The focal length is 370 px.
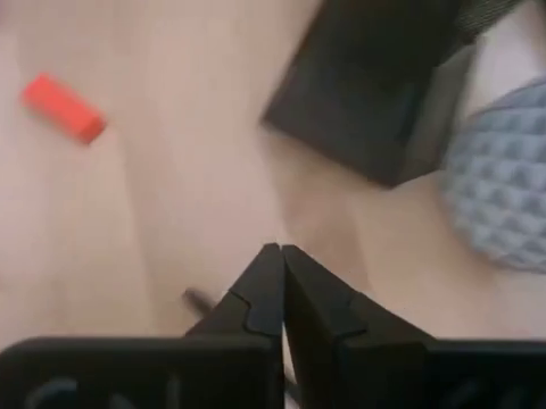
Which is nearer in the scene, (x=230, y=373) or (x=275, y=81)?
(x=230, y=373)

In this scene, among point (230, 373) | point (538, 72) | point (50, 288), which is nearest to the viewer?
point (230, 373)

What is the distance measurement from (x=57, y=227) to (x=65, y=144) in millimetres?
51

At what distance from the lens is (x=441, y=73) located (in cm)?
27.9

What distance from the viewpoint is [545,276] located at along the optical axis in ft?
0.97

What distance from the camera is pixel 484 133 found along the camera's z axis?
0.25 m

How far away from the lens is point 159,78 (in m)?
0.24

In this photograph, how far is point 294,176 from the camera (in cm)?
25.3

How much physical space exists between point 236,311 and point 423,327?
0.23m

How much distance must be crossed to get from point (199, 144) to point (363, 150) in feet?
0.38

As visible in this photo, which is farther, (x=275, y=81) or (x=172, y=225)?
(x=275, y=81)

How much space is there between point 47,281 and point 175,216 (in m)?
0.08

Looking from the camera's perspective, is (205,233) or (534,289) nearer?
(205,233)

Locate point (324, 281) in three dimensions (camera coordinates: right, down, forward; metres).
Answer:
(0.011, 0.016, 0.080)

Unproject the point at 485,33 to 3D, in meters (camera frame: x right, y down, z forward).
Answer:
(0.180, -0.146, 0.330)

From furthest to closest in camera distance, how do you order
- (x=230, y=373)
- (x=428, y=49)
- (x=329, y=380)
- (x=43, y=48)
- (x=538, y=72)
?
(x=538, y=72)
(x=428, y=49)
(x=43, y=48)
(x=329, y=380)
(x=230, y=373)

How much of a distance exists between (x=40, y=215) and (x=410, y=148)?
0.821 feet

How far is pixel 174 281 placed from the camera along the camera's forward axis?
0.22 m

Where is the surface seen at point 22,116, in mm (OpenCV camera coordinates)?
(-152, -53, 209)

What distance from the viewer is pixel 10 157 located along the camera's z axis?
0.664 ft

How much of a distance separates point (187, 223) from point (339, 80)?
0.500ft

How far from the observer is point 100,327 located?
199 mm

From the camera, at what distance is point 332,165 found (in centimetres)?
26.3
